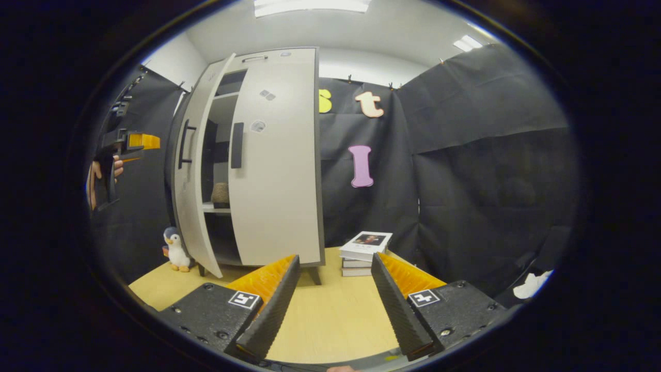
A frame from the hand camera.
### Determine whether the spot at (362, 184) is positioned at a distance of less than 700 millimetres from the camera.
No.

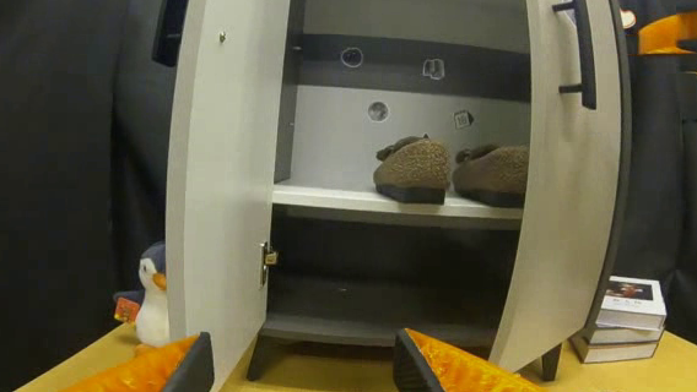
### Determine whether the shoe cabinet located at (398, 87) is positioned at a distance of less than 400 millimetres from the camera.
No.

